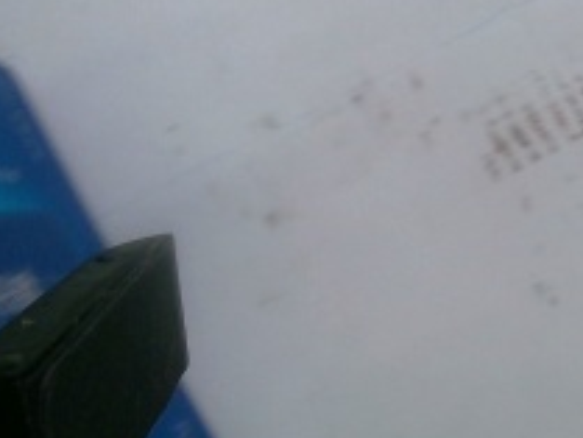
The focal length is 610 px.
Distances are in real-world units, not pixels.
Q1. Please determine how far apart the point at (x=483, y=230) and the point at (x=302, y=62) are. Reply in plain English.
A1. About 12.8 centimeters, straight-line.

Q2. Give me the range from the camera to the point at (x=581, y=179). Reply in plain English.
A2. The depth is 30.2 centimeters.

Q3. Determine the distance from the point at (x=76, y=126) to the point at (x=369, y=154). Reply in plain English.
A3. Close to 15.0 centimeters.

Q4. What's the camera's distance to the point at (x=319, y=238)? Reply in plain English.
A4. Depth: 31.4 centimeters.

